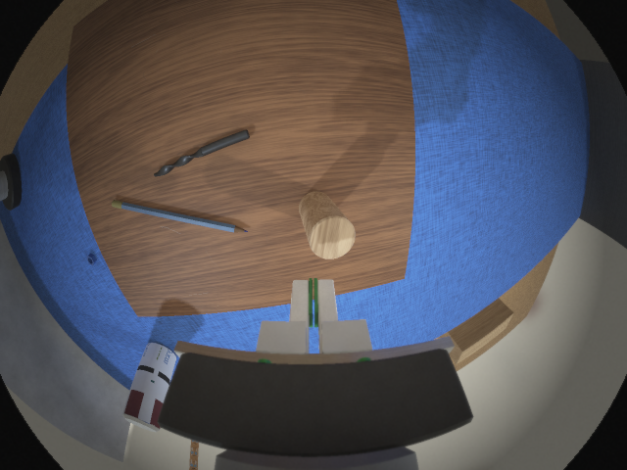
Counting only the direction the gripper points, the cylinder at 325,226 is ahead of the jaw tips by 0.026 metres.
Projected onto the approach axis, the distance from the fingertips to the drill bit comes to 0.071 metres.
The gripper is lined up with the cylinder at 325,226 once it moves 0.008 metres right and 0.022 metres up.
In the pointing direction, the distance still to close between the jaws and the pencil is 0.064 metres.
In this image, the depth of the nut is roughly 0.156 metres.
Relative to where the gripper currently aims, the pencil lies 0.118 metres left and 0.015 metres up.
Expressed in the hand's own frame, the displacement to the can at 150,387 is 0.211 metres left, 0.174 metres down and 0.033 metres back.
